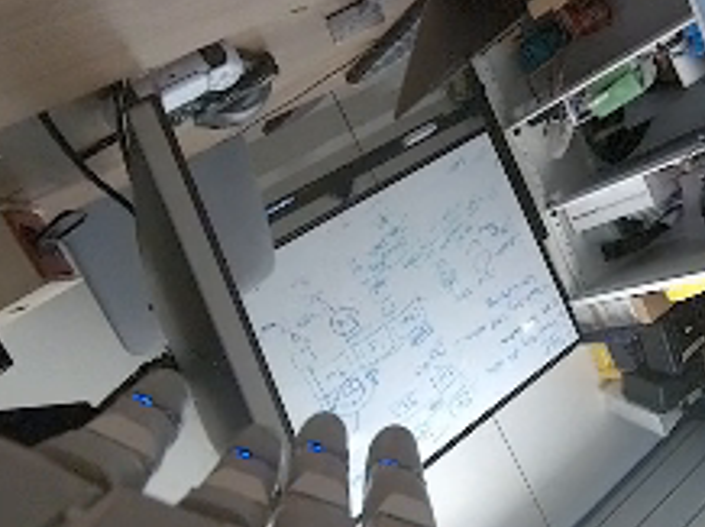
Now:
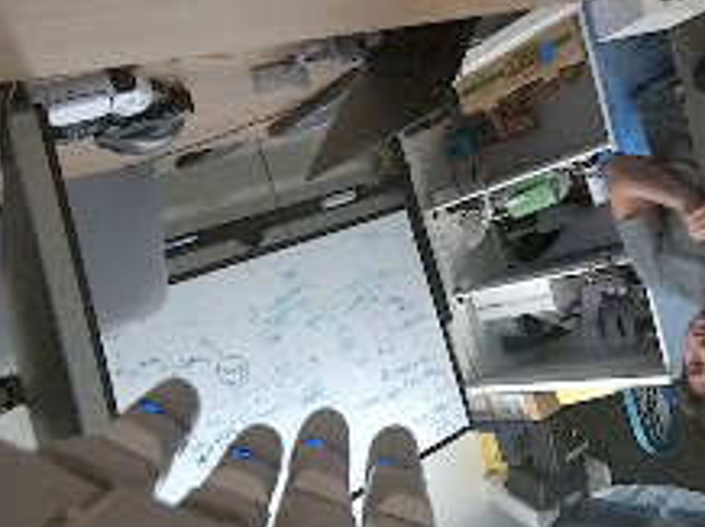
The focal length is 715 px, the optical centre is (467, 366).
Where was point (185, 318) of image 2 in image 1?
[294, 278]
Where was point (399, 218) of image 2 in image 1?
[481, 141]
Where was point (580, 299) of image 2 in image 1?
[680, 190]
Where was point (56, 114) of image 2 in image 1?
[166, 100]
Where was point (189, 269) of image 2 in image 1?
[290, 231]
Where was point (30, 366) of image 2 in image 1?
[182, 343]
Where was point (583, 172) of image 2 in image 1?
[668, 54]
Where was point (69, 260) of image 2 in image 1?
[204, 237]
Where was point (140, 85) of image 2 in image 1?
[230, 57]
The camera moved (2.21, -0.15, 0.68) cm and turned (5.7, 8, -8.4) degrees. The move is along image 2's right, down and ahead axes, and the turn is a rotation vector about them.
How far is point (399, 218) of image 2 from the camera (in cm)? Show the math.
Match in image 1: (481, 141)
Lens distortion: small, but non-square pixels can throw off triangulation
Depth by eye ≈ 229.3 cm
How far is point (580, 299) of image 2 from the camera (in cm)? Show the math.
Match in image 1: (680, 190)
Lens distortion: small, but non-square pixels can throw off triangulation
Depth by eye ≈ 231.2 cm
